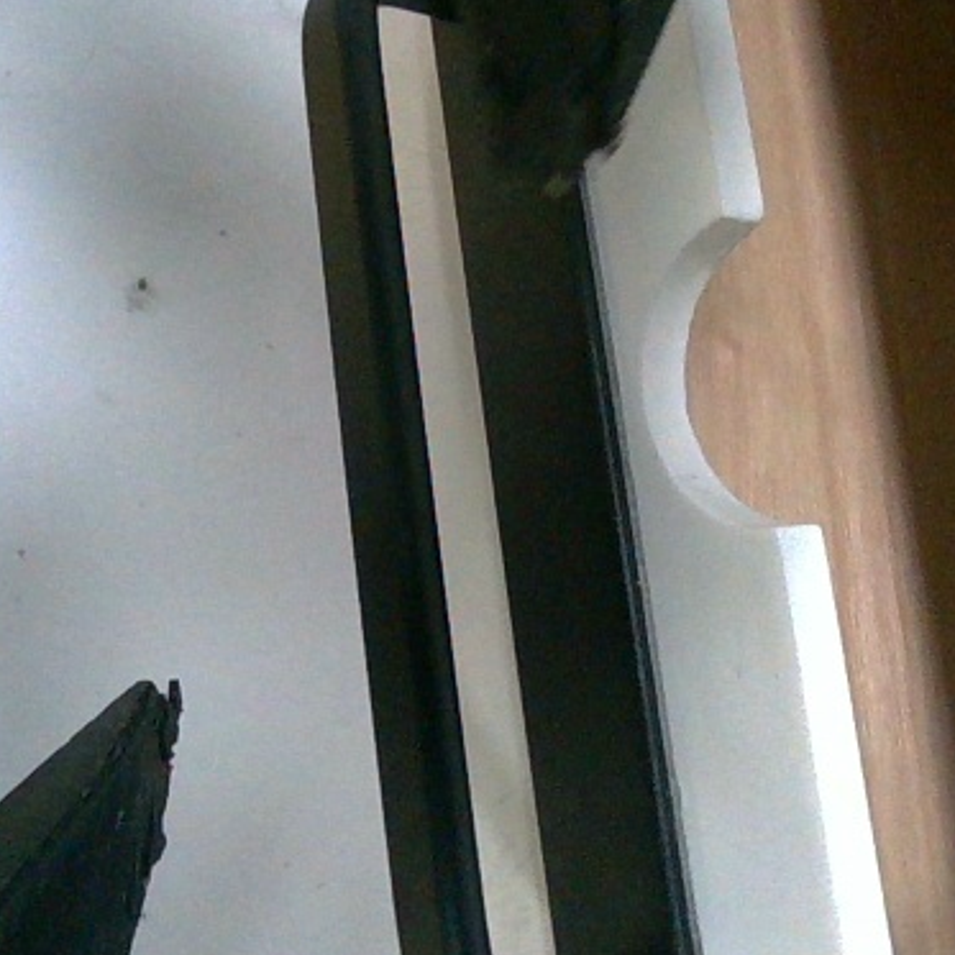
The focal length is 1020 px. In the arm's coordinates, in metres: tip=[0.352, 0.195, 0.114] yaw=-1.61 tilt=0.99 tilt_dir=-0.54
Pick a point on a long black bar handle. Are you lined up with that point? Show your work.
Long black bar handle: at (382, 526)
Spot straight below the gripper: (22, 732)
Error right in the image ≈ 0.004 m
Error up in the image ≈ 0.023 m
Image right, in the arm's axes = (cos(yaw), sin(yaw)) = (cos(-1.61), sin(-1.61)) = (-0.039, -0.999)
Image up, in the arm's axes = (-sin(yaw), cos(yaw)) = (0.999, -0.039)
Move = error right · image right + error up · image up = 0.004 · (-0.039, -0.999) + 0.023 · (0.999, -0.039) = (0.023, -0.005) m
New position = tip + move = (0.352, 0.195) + (0.023, -0.005) = (0.375, 0.190) m
Distance to move = √(0.023² + (-0.005)²) = 0.024 m
Lined up (within 0.02 m)? 0.024 ≥ 0.02, so no
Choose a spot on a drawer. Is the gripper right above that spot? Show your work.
Drawer: at (160, 344)
Spot straight below the gripper: (22, 732)
Error right in the image ≈ 0.023 m
Error up in the image ≈ 0.109 m
Image right, in the arm's axes = (cos(yaw), sin(yaw)) = (cos(-1.61), sin(-1.61)) = (-0.039, -0.999)
Image up, in the arm's axes = (-sin(yaw), cos(yaw)) = (0.999, -0.039)
Move = error right · image right + error up · image up = 0.023 · (-0.039, -0.999) + 0.109 · (0.999, -0.039) = (0.108, -0.027) m
New position = tip + move = (0.352, 0.195) + (0.108, -0.027) = (0.460, 0.168) m
Distance to move = √(0.108² + (-0.027)²) = 0.111 m
Lined up (within 0.02 m)? 0.111 ≥ 0.02, so no
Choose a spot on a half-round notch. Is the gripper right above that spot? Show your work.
Half-round notch: at (720, 380)
Spot straight below the gripper: (22, 732)
Error right in the image ≈ 0.103 m
Error up in the image ≈ 0.076 m
Image right, in the arm's axes = (cos(yaw), sin(yaw)) = (cos(-1.61), sin(-1.61)) = (-0.039, -0.999)
Image up, in the arm's axes = (-sin(yaw), cos(yaw)) = (0.999, -0.039)
Move = error right · image right + error up · image up = 0.103 · (-0.039, -0.999) + 0.076 · (0.999, -0.039) = (0.072, -0.106) m
New position = tip + move = (0.352, 0.195) + (0.072, -0.106) = (0.424, 0.089) m
Distance to move = √(0.072² + (-0.106)²) = 0.128 m
Lined up (within 0.02 m)? 0.128 ≥ 0.02, so no
